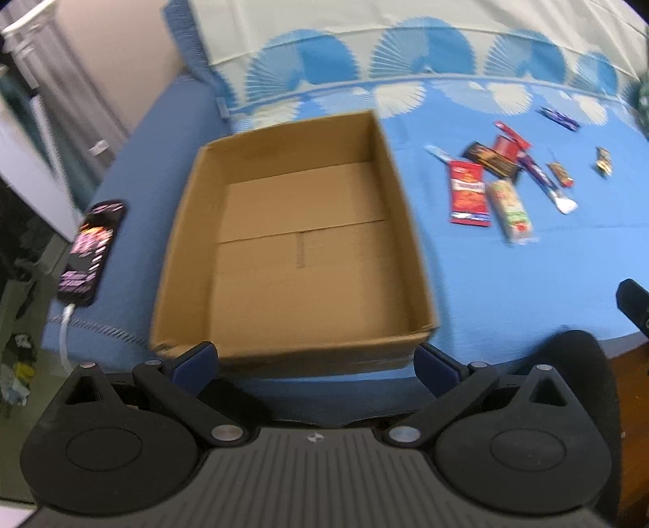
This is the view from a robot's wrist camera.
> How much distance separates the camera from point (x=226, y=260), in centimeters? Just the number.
45.2
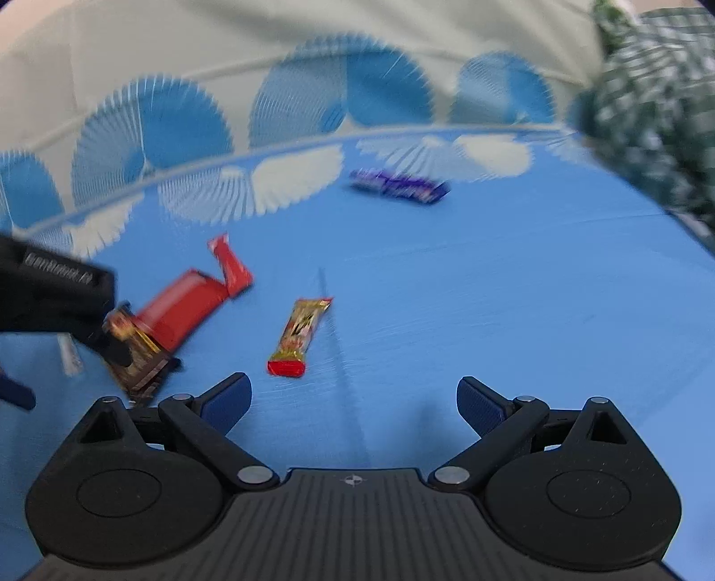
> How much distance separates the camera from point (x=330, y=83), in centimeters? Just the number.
40.7
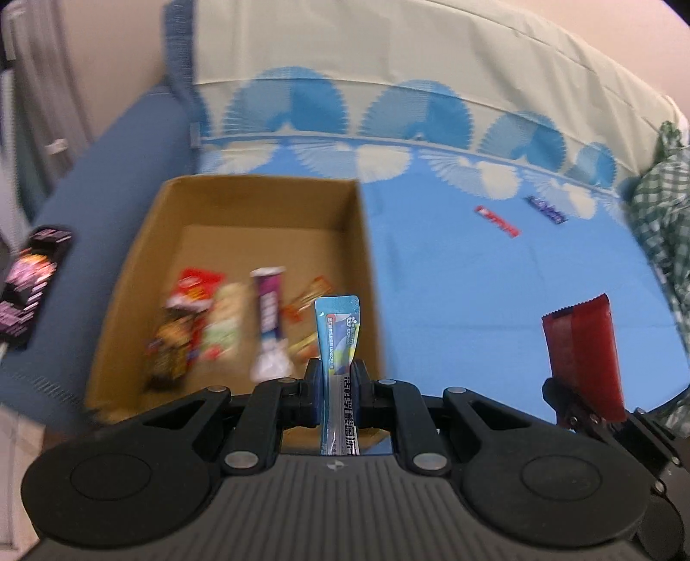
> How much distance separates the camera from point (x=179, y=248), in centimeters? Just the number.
46.4
